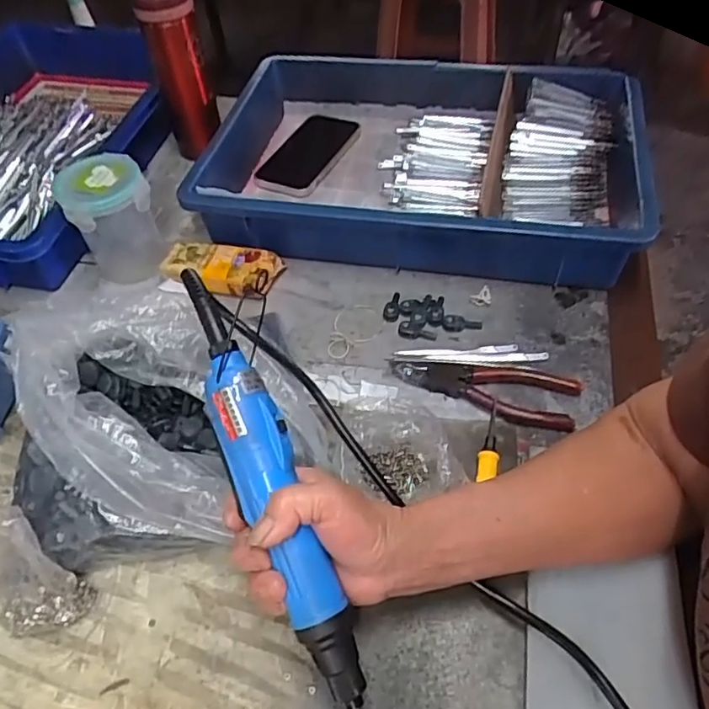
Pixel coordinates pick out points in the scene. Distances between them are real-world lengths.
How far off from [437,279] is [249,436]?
278mm

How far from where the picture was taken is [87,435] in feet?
1.23

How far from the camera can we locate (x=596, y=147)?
0.56 m

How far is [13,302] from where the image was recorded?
574 mm

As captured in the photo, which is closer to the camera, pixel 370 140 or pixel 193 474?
pixel 193 474

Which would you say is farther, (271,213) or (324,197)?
(324,197)

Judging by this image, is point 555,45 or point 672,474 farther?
point 555,45

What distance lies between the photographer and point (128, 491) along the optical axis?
0.38 meters

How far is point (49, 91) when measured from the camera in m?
0.81

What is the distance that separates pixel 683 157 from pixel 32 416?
142.8 centimetres

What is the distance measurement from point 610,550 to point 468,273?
27.5 centimetres

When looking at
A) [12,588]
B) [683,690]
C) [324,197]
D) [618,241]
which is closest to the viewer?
[683,690]

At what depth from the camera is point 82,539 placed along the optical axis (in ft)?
1.27

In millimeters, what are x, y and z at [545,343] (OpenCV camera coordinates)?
(162, -9, 496)

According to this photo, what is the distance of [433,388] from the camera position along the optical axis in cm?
47.6

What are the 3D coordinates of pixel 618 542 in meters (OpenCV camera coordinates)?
(0.157, 0.112, 0.347)

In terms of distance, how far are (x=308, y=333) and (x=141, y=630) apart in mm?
267

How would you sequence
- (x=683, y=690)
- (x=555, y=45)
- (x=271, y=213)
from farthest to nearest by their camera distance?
(x=555, y=45) > (x=271, y=213) > (x=683, y=690)

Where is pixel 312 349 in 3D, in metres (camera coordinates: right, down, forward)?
(-0.037, -0.005, 0.517)

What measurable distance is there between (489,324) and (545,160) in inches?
7.17

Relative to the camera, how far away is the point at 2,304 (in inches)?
22.58

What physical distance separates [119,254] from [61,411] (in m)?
0.25

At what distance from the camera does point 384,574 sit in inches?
13.01
